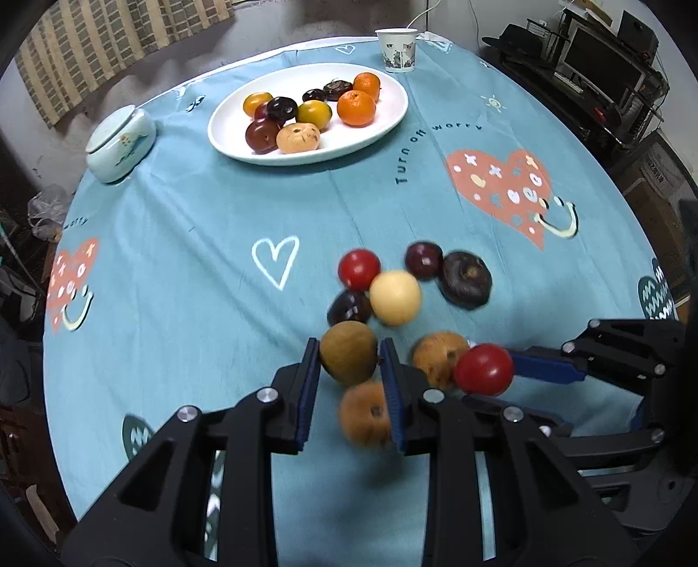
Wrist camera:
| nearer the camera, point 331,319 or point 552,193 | Point 331,319. |
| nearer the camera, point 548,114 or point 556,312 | Point 556,312. |
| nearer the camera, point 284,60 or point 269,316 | Point 269,316. |
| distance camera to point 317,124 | 0.260 meters. |
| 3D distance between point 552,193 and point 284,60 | 0.518 meters. |
